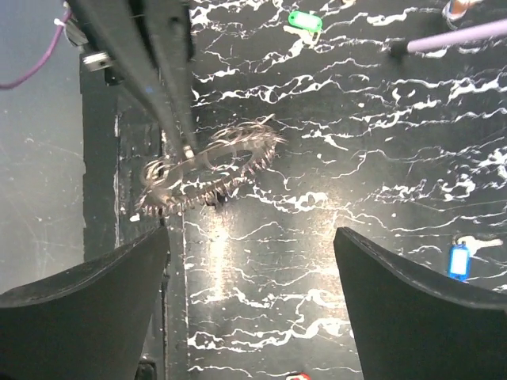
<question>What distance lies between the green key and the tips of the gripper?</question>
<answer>0.396 m</answer>
